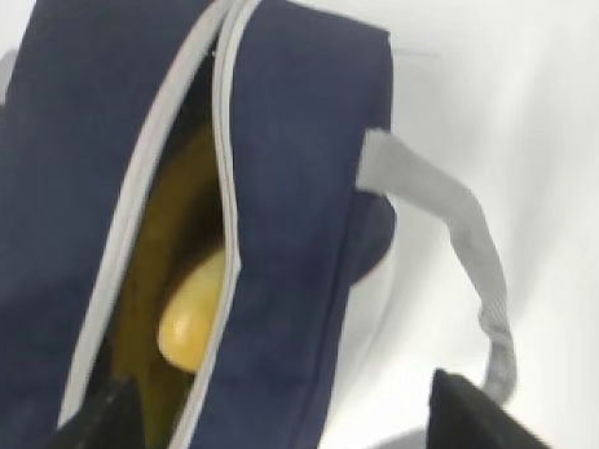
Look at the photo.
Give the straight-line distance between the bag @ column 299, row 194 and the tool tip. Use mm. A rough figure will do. 102 millimetres
